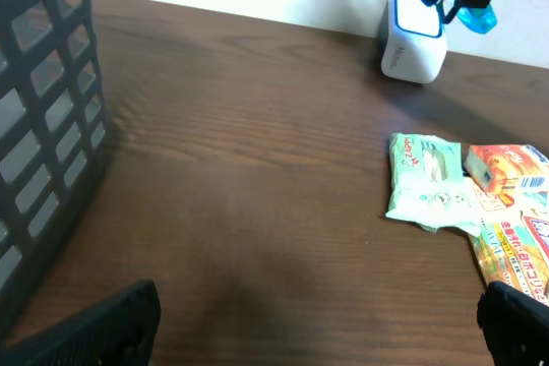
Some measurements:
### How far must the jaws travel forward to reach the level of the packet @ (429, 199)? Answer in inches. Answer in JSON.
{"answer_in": 7.4}

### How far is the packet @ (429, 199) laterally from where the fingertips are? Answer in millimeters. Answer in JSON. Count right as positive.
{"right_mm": 101}

